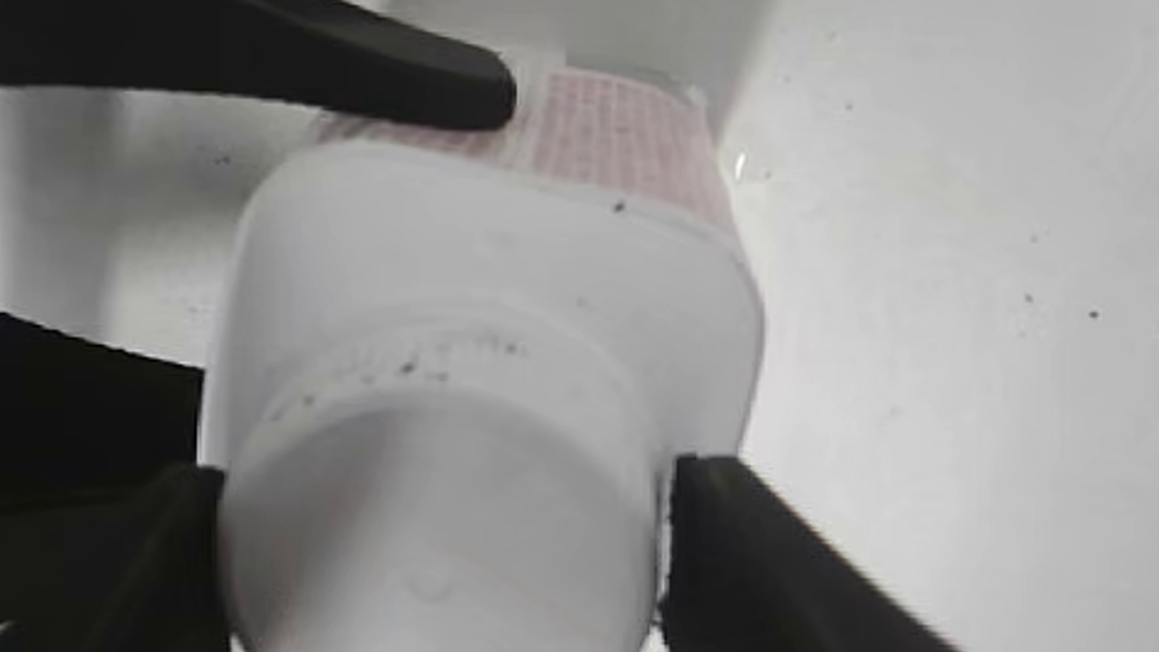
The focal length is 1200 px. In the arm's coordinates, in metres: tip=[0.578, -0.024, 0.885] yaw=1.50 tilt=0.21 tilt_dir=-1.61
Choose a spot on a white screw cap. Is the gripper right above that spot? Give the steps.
White screw cap: at (439, 576)
Spot straight below the gripper: (452, 550)
Offset right in the picture ≈ 0.002 m
Offset up in the picture ≈ 0.009 m, ignoring height (the point only appears below the landing spot because of the viewpoint)
Picture right, in the arm's axes = (cos(yaw), sin(yaw)) = (cos(1.50), sin(1.50)) = (0.071, 0.997)
Picture up, in the arm's axes = (-sin(yaw), cos(yaw)) = (-0.997, 0.071)
Move = offset right * picture right + offset up * picture up = 0.002 * (0.071, 0.997) + 0.009 * (-0.997, 0.071) = (-0.009, 0.003) m
New position = tip + move = (0.578, -0.024) + (-0.009, 0.003) = (0.569, -0.021) m
Distance to move = sqrt((-0.009)^2 + 0.003^2) = 0.009 m
Lined up (within 0.02 m)? 0.009 < 0.02, so yes
